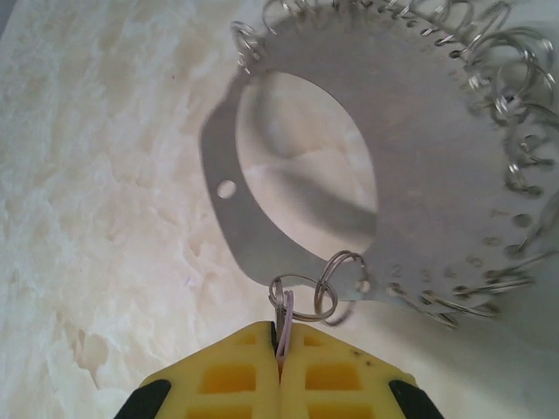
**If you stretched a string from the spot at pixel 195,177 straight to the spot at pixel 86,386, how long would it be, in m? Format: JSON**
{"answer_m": 0.152}

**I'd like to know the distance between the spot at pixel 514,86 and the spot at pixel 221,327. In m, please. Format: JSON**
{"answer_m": 0.162}

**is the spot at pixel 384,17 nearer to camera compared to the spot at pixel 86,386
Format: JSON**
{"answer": true}

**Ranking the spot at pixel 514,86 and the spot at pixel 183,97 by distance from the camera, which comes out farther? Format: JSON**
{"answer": "spot at pixel 183,97"}

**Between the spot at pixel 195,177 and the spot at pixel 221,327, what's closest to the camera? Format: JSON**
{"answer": "spot at pixel 221,327"}

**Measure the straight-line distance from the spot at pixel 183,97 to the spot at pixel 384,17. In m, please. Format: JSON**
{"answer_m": 0.138}

